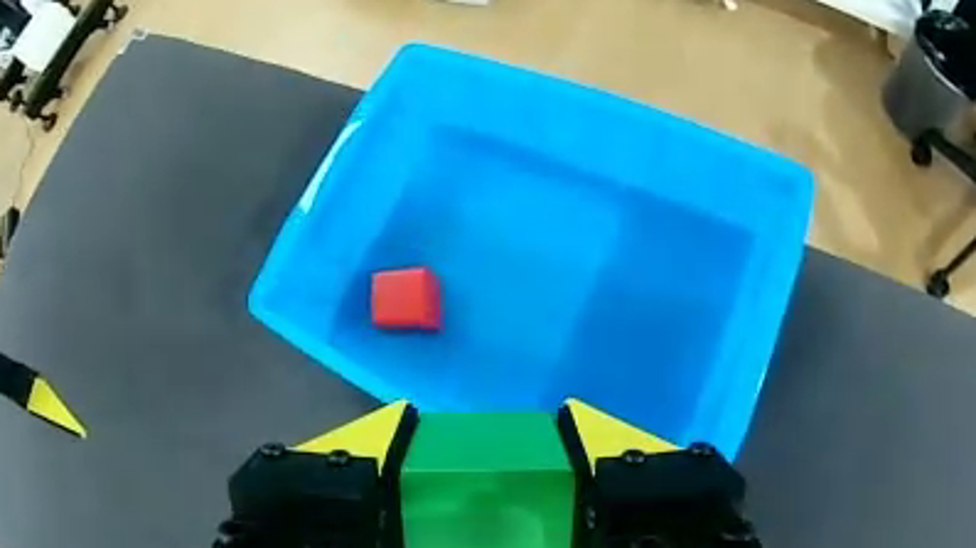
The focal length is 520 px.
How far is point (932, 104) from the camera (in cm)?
86.6
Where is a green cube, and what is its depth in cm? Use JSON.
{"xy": [485, 539], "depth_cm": 8.7}
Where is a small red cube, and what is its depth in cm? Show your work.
Location: (404, 296)
Edges: (372, 301), (438, 301)
Size in pixels = 438 - 372 = 66 px
True size: about 3.4 cm
Distance from the camera = focal length * true size / size in pixels = 520 * 3.4 / 66 = 26.8 cm
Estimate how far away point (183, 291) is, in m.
0.311
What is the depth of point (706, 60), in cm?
117.3
